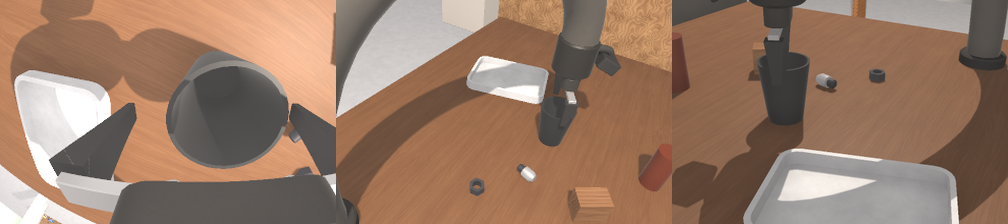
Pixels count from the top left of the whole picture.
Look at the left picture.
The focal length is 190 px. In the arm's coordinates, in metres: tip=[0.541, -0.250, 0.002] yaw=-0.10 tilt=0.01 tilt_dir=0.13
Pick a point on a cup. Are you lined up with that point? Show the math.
Cup: at (226, 112)
Going straight down, the gripper lands at: (208, 74)
Gap right in the picture ≈ 0.015 m
Gap up in the picture ≈ -0.028 m
Picture right, in the arm's axes = (cos(yaw), sin(yaw)) = (cos(-0.10), sin(-0.10)) = (0.995, -0.100)
Picture up, in the arm's axes = (-sin(yaw), cos(yaw)) = (0.100, 0.995)
Move = gap right · picture right + gap up · picture up = 0.015 · (0.995, -0.100) + (-0.028) · (0.100, 0.995) = (0.012, -0.029) m
Target = tip + move = (0.541, -0.250) + (0.012, -0.029) = (0.553, -0.279) m
Length of the move = √(0.012² + (-0.029)²) = 0.031 m
Lined up (within 0.02 m)? 0.031 ≥ 0.02, so no
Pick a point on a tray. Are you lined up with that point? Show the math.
Tray: at (57, 114)
Going straight down, the gripper lands at: (208, 74)
Gap right in the picture ≈ -0.195 m
Gap up in the picture ≈ -0.049 m
Picture right, in the arm's axes = (cos(yaw), sin(yaw)) = (cos(-0.10), sin(-0.10)) = (0.995, -0.100)
Picture up, in the arm's axes = (-sin(yaw), cos(yaw)) = (0.100, 0.995)
Move = gap right · picture right + gap up · picture up = -0.195 · (0.995, -0.100) + (-0.049) · (0.100, 0.995) = (-0.199, -0.029) m
Target = tip + move = (0.541, -0.250) + (-0.199, -0.029) = (0.342, -0.279) m
Length of the move = √((-0.199)² + (-0.029)²) = 0.201 m
Lined up (within 0.02 m)? 0.201 ≥ 0.02, so no
